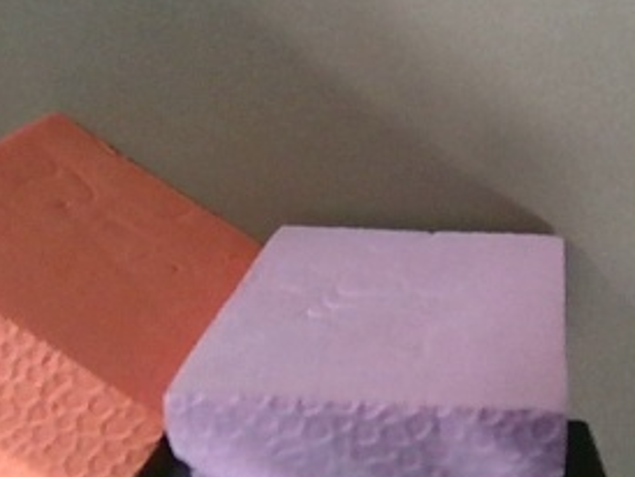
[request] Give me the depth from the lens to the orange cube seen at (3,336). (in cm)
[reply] I'd say 15.2 cm.
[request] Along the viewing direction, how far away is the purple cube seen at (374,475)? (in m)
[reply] 0.132 m.
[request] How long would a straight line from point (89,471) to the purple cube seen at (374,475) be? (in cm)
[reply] I get 5.1 cm.
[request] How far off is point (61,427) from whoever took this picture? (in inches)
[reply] Maybe 6.1 in.
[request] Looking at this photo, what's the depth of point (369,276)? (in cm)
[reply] Somewhere near 16.7 cm.
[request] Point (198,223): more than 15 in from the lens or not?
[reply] nope
